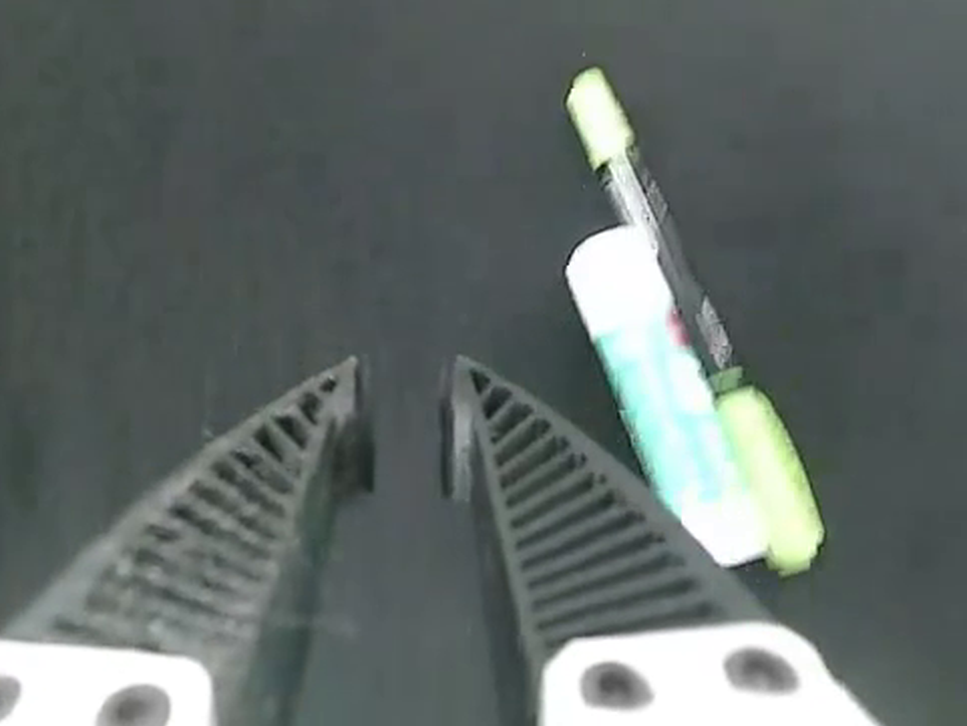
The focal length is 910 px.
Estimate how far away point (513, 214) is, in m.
0.248
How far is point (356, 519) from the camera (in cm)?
21.1
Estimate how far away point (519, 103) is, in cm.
26.2
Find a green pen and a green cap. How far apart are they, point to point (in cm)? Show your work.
Green pen: at (766, 455), depth ≈ 21.7 cm
Green cap: at (598, 113), depth ≈ 25.5 cm
Offset across the image ≈ 9.3 cm
Depth offset = 25.5 − 21.7 = 3.8 cm
Straight-line distance = √(offset across the image² + depth offset²) = √(9.3² + 3.8²) = 10.0 cm
